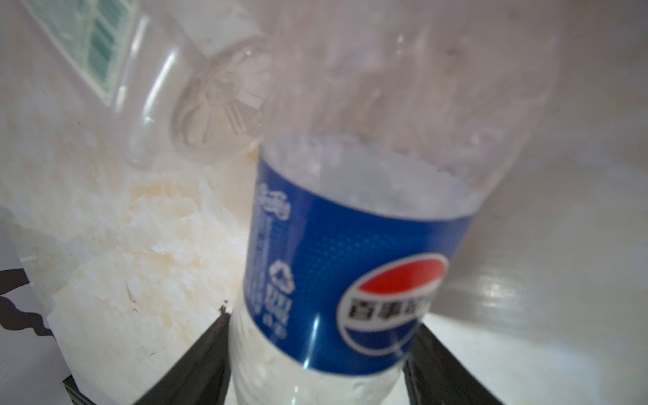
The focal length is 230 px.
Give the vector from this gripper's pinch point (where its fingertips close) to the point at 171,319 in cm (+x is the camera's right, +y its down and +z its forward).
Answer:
(-12.1, 5.1, 10.0)

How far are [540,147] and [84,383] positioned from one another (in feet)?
2.013

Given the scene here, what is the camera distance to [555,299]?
7.9 cm

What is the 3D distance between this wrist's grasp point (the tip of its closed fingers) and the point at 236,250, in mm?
67

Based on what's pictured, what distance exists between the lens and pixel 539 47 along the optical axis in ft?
0.213

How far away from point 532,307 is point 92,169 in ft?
0.928

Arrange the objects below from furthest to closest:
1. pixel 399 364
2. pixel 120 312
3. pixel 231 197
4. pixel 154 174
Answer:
pixel 120 312, pixel 154 174, pixel 231 197, pixel 399 364

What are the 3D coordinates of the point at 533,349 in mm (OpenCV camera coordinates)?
(83, 56, 86)

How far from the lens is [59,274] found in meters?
0.281

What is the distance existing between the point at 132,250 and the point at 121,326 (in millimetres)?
116

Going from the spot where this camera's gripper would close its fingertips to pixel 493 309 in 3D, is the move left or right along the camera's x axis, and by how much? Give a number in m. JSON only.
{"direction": "right", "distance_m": 0.071}

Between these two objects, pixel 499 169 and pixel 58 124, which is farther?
pixel 58 124

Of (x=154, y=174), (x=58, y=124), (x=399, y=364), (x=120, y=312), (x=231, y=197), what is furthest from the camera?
(x=120, y=312)

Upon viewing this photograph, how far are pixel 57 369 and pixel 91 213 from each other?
456 millimetres

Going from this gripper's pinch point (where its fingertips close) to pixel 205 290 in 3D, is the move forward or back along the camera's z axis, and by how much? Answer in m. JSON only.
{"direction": "forward", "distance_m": 0.069}

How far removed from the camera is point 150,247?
17.8cm

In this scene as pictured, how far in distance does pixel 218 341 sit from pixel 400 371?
2.38 inches

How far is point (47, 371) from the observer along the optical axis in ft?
1.350

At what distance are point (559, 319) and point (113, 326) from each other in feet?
1.210

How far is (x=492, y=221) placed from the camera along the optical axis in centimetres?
8.1

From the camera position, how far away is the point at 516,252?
8.0cm

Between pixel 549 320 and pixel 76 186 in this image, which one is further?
pixel 76 186

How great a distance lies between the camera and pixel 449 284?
0.303 feet

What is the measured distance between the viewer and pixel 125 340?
0.249 m

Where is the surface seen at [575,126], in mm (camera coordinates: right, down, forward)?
(76, -18, 66)

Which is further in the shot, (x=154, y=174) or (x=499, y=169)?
(x=154, y=174)

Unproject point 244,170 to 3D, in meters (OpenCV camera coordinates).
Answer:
(-0.037, -0.011, 0.120)
